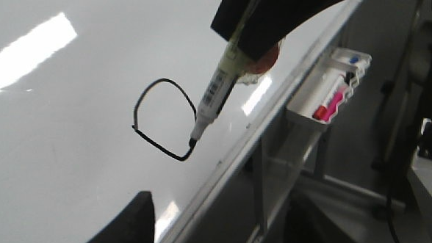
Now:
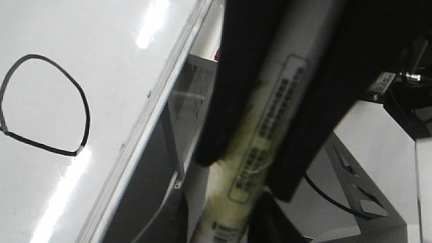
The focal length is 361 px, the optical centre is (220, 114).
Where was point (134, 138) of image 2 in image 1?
[230, 159]
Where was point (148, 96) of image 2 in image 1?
[247, 127]
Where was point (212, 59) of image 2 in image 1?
[310, 117]
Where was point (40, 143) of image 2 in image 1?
[157, 143]
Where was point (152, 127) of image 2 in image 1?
[246, 153]
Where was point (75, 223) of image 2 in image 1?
[171, 215]
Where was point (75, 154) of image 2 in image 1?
[182, 159]
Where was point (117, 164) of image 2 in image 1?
[212, 177]
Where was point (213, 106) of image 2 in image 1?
moved
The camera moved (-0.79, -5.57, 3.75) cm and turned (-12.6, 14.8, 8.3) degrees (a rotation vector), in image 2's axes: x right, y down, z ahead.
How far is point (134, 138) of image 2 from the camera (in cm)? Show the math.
Match in image 1: (230, 159)
Lens distortion: small
Corrected for the turn = (230, 159) rotated by (12.6, -14.8, -8.3) degrees = (136, 84)
Parallax in y = 84 - 138 = -54 px
Pixels from centre = 84 - 114 = -30 px
Depth = (focal length * move down - pixels from centre * move ahead) / parallax = (361 * (-5.57) - (-30) * 3.75) / (-54) = (-2010.77 - (-112.5)) / (-54) = -1898.27 / (-54) = 35.2 cm
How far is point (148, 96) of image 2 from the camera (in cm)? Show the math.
Match in image 1: (247, 127)
Lens distortion: small
Corrected for the turn = (247, 127) rotated by (12.6, -14.8, -8.3) degrees = (148, 49)
Parallax in y = 49 - 96 = -47 px
Pixels from centre = 49 - 114 = -65 px
Depth = (focal length * move down - pixels from centre * move ahead) / parallax = (361 * (-5.57) - (-65) * 3.75) / (-47) = (-2010.77 - (-243.75)) / (-47) = -1767.02 / (-47) = 37.6 cm
